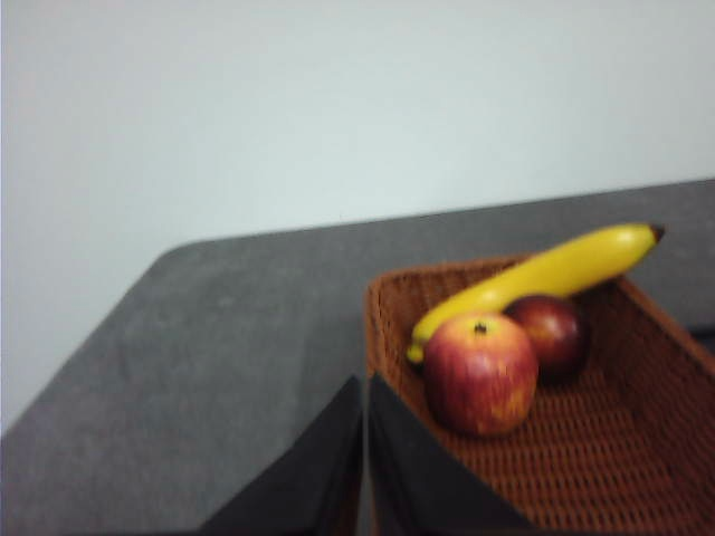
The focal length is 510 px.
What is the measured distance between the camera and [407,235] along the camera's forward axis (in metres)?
0.676

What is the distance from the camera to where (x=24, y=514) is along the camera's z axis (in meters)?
0.315

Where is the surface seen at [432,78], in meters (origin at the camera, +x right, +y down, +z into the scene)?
(0.088, -0.249, 0.666)

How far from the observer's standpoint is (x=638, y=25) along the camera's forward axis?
0.655 meters

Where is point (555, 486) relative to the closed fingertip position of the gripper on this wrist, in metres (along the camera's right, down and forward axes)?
(0.105, 0.092, 0.163)

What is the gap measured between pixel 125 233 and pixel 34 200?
12.4 centimetres

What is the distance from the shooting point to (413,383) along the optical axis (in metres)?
0.344

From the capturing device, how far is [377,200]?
2.400 ft

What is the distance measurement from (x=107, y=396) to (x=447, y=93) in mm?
532

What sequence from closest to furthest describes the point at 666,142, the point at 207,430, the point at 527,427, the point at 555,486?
the point at 555,486
the point at 527,427
the point at 207,430
the point at 666,142

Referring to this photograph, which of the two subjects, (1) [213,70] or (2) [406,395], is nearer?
(2) [406,395]

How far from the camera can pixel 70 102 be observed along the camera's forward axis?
0.652 m

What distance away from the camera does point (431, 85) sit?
0.670m

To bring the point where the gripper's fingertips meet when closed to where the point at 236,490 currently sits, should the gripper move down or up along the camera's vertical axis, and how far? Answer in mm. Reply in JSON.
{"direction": "down", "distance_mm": 108}

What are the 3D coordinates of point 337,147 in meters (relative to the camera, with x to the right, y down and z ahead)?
(-0.039, -0.166, 0.696)

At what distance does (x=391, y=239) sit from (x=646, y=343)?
38.2 cm

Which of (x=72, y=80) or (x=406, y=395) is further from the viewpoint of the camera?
(x=72, y=80)

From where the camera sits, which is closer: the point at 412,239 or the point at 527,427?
the point at 527,427

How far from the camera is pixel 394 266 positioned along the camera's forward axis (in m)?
0.590

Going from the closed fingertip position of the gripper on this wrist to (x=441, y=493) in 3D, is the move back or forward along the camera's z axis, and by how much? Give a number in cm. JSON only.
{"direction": "back", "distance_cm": 4.9}

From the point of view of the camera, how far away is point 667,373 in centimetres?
30.6

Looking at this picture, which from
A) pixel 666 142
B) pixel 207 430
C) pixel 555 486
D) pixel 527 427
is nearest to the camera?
pixel 555 486

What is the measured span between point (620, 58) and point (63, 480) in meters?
0.758

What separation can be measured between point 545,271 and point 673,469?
0.152m

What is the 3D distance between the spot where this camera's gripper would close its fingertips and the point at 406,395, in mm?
202

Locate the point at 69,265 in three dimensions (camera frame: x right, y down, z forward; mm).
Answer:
(-430, -5, 741)

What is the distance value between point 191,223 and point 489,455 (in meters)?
0.560
